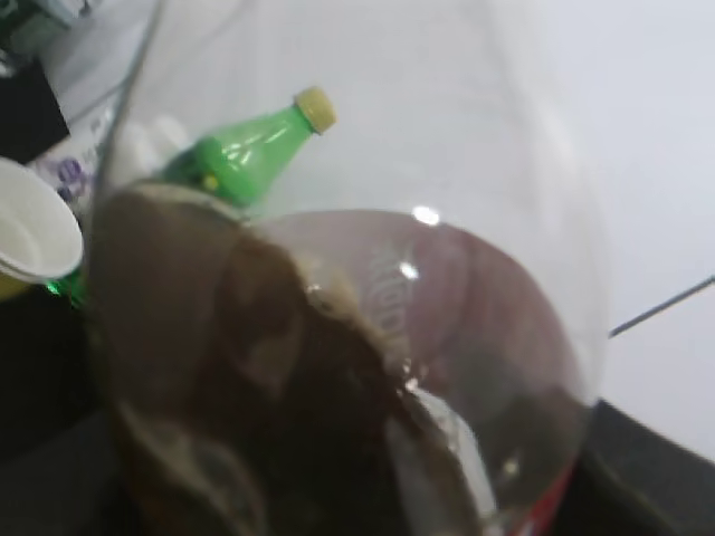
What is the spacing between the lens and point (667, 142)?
1.207 feet

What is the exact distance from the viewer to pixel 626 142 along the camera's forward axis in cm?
37.5

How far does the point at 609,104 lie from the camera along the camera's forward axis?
0.38 metres

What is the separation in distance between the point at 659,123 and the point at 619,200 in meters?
0.06

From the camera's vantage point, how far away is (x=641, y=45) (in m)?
0.38

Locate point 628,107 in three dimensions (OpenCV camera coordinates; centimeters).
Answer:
(18.3, -9.5, 37.6)

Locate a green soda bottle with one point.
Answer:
(248, 151)

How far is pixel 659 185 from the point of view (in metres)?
0.37

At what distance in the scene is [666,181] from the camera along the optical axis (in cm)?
36.7

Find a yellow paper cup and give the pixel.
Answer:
(28, 237)

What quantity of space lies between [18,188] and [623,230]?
0.37 m

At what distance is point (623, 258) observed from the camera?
37.3 centimetres

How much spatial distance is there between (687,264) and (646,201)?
0.157ft

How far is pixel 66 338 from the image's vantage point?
35.2 centimetres

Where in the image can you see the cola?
[292,391]

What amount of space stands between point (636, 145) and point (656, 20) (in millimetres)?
87

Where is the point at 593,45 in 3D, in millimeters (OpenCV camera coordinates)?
(163, -141, 385)
